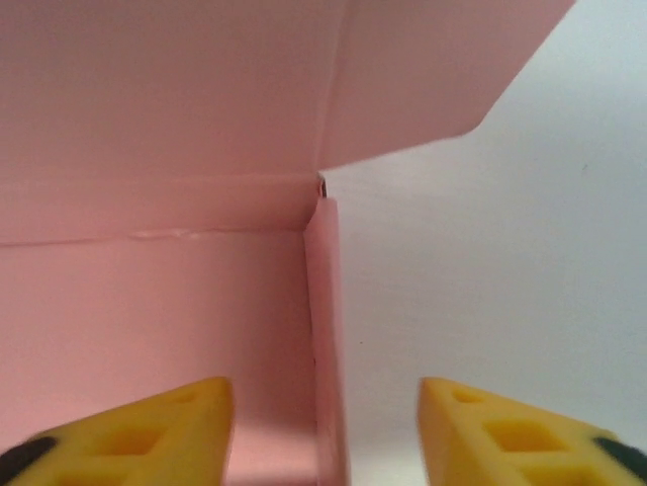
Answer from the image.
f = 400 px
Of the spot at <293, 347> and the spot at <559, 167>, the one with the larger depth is the spot at <559, 167>.
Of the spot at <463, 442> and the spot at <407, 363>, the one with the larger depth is the spot at <407, 363>.
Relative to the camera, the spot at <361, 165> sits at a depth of 0.143 meters.
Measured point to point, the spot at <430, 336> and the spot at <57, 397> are 0.121 meters apart.
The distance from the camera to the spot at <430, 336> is 0.137 meters.
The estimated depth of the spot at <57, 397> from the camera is 0.121 meters.
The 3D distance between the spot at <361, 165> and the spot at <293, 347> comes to 0.068 meters.
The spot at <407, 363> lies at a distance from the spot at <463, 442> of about 0.068 meters.
